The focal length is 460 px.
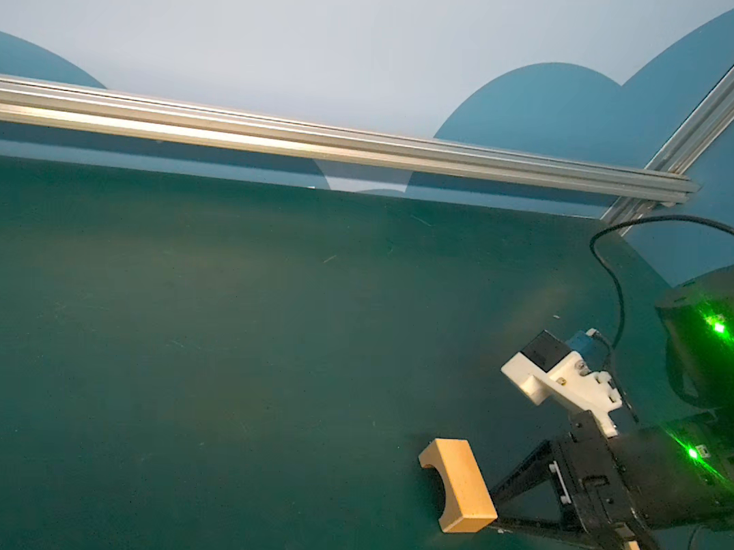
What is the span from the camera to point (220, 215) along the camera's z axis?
0.498 metres

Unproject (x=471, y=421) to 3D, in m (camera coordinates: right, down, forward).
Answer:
(0.090, 0.127, 0.444)

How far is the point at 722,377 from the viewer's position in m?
0.288

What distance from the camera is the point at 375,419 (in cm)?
39.6

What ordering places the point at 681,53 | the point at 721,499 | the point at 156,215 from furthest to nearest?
the point at 681,53 > the point at 156,215 > the point at 721,499

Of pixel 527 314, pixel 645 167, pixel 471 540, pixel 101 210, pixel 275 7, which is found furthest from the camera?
pixel 645 167

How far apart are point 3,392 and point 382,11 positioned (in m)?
0.504

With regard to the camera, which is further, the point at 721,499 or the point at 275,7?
the point at 275,7

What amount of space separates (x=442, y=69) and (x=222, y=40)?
0.270m

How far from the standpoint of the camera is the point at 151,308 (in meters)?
0.369

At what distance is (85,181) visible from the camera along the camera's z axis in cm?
44.4

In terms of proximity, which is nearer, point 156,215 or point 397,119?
point 156,215

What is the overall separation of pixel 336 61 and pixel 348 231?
0.583ft

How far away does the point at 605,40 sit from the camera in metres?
0.691

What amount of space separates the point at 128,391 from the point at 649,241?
0.852m

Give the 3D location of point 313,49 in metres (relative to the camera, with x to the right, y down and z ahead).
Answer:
(-0.064, -0.227, 0.526)

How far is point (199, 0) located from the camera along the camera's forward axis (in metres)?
0.443

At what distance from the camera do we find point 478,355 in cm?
51.4

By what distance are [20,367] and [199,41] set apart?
13.65 inches

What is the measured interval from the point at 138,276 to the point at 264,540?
0.793 feet

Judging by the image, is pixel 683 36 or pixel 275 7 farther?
pixel 683 36

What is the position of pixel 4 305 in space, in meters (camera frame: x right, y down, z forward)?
(-0.288, 0.020, 0.308)

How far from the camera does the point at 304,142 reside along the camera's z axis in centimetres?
53.1
